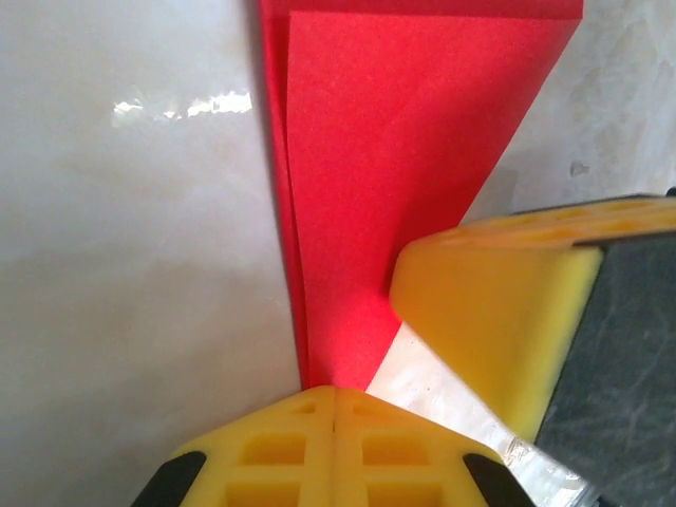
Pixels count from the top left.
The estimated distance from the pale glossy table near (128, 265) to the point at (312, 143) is 3.7 centimeters.
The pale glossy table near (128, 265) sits 6.1 centimeters from the camera.
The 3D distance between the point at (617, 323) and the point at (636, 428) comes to 1.7 centimeters.
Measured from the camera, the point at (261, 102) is 6.7 centimeters away.
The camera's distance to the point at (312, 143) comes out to 7.4 centimeters.
